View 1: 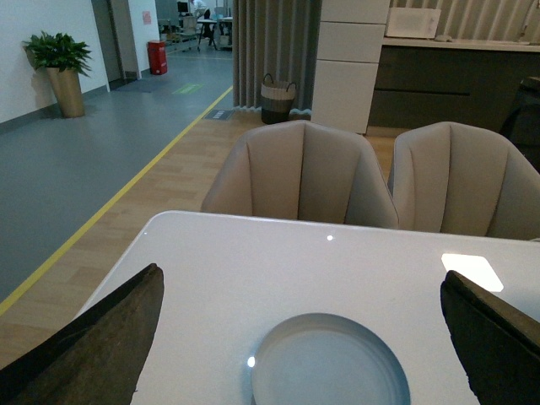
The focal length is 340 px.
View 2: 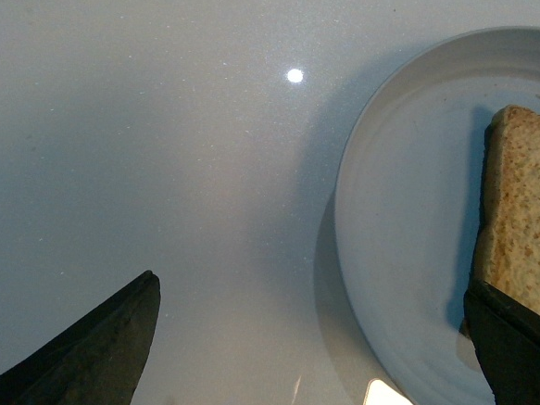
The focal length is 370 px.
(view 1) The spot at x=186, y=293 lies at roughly 0.59 meters from the camera.
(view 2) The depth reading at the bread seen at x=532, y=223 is 0.16 meters.
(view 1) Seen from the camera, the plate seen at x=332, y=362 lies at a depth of 0.46 meters.
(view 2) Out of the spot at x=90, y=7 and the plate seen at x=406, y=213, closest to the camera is the plate seen at x=406, y=213.
